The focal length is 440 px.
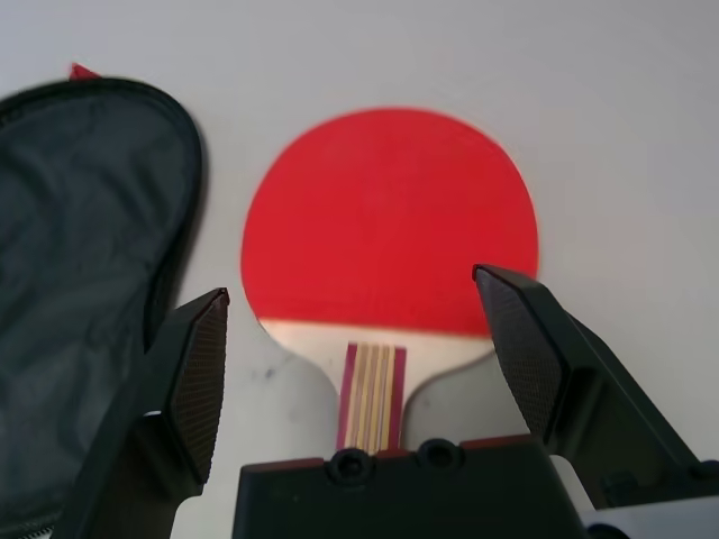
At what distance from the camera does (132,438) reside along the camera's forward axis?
0.079m

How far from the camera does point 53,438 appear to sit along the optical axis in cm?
19.7

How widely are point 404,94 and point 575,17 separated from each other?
0.130 meters

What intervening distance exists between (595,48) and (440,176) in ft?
0.458

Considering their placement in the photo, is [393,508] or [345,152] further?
[345,152]

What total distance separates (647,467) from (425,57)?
26.1cm

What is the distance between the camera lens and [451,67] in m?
0.270

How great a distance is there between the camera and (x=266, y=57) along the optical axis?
0.276 metres

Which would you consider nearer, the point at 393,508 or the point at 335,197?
the point at 393,508

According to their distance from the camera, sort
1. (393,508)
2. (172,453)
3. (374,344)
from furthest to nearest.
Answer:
(374,344) → (172,453) → (393,508)

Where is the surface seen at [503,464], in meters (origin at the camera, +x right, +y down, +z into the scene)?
(0.021, 0.028, 0.062)

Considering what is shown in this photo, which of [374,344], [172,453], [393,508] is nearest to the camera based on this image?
[393,508]

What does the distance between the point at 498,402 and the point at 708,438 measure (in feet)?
0.273

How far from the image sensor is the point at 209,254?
0.227 metres

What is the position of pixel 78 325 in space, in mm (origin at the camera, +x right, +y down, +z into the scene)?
(-135, 28, 216)

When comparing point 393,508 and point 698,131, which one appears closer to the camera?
point 393,508

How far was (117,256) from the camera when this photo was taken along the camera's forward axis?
22.9 cm

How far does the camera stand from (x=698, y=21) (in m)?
0.279

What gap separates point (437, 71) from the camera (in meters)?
0.269

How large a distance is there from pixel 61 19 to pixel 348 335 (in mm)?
291

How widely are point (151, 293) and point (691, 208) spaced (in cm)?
27.7

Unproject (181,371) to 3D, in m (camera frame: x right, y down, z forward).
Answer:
(-0.036, 0.021, 0.092)

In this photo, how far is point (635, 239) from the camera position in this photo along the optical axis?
0.720 ft
